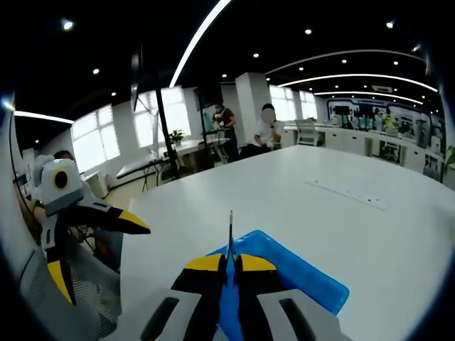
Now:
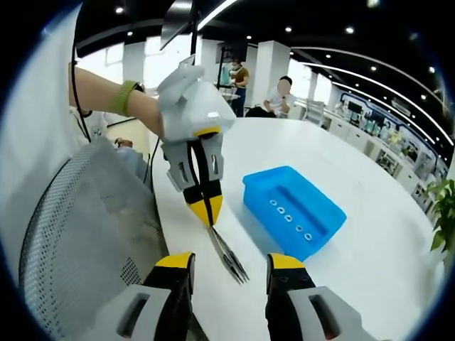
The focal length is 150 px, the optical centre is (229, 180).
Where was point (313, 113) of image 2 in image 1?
[305, 132]
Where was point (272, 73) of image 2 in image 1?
[256, 105]
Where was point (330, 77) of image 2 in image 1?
[310, 89]
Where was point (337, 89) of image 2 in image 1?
[321, 99]
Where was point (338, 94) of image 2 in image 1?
[323, 104]
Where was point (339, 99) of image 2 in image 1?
[326, 108]
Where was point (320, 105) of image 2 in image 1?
[310, 122]
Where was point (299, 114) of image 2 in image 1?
[292, 138]
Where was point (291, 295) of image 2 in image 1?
on the gripper
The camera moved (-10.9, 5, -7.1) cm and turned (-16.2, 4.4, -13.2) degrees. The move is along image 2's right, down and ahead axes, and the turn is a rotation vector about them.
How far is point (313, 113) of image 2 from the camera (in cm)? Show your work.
In image 1: (305, 132)
Lens distortion: too large to triangulate
Depth ≈ 232.8 cm
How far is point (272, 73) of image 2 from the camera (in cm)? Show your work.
In image 1: (256, 105)
Lens distortion: too large to triangulate
Depth ≈ 304.5 cm
